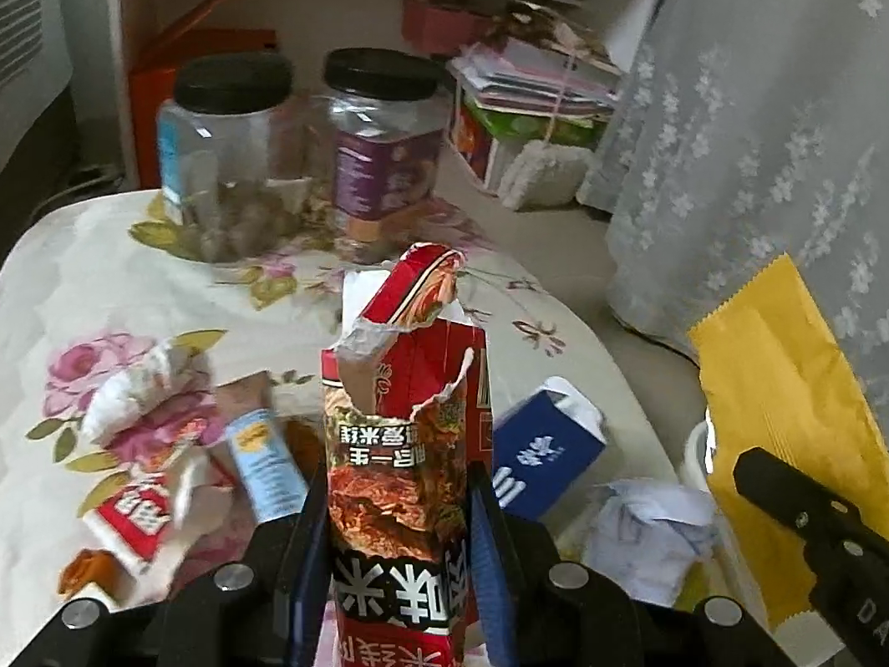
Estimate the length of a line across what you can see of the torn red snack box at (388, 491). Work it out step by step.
Physical span ≈ 2.9 cm
Endpoints: (329, 494), (465, 488)
Span in pixels = √((465 − 329)² + (494 − 488)²) = 136 px
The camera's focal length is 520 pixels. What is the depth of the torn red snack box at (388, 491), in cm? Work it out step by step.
Depth = focal length × physical span / span in pixels = 520 × 2.9 / 136 = 11.1 cm
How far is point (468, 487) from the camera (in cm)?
10.9
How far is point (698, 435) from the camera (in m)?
0.354
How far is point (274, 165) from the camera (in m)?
0.375
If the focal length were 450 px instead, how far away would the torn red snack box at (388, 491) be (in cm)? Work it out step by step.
Depth = focal length × physical span / span in pixels = 450 × 2.9 / 136 = 9.6 cm
